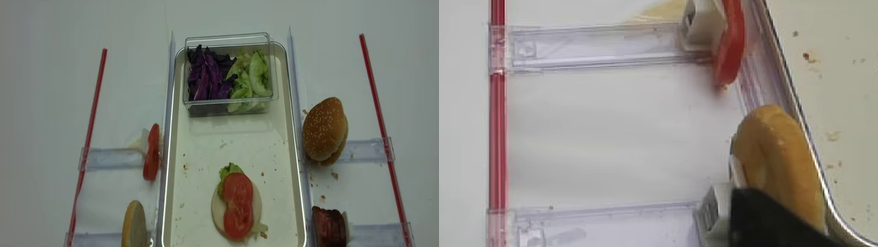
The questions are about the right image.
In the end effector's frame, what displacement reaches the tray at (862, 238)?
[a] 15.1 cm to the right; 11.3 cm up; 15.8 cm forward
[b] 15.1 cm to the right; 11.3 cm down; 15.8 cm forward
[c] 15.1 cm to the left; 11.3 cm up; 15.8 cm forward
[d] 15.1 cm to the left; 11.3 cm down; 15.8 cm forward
b
